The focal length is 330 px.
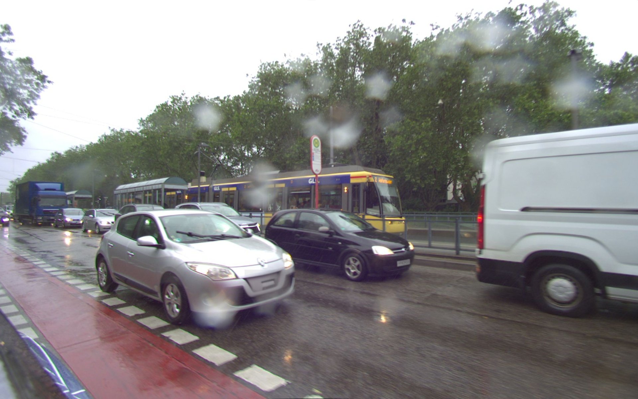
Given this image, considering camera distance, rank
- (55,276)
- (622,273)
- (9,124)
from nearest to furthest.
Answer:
1. (622,273)
2. (55,276)
3. (9,124)

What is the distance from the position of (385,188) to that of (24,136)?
1482 inches

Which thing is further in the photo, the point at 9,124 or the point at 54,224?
the point at 9,124

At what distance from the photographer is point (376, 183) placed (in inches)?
595

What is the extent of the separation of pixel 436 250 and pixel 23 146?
4136 centimetres

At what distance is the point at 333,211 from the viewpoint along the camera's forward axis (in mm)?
15626

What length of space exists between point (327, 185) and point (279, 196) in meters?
3.20

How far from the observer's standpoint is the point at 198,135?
155 ft

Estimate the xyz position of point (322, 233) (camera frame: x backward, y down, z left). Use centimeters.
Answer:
(-689, 72, -18)

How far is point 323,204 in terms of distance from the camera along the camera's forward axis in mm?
17586

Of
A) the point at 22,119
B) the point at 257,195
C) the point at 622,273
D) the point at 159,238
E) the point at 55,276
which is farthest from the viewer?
the point at 22,119

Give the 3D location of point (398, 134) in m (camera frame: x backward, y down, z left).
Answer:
(-30.12, -5.68, -7.70)

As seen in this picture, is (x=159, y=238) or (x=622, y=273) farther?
(x=159, y=238)

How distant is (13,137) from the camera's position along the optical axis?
104 feet

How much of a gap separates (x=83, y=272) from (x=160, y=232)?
4988 millimetres

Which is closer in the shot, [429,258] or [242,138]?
[429,258]

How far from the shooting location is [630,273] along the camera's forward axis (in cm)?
388

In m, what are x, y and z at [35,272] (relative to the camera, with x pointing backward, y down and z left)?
(-8.23, 1.78, 6.93)

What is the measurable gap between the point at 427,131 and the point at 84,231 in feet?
87.1

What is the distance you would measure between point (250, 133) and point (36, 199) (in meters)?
21.1

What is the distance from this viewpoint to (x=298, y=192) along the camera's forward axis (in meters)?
16.5

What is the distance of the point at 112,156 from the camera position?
77865 millimetres

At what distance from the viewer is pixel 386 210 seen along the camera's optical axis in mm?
14477
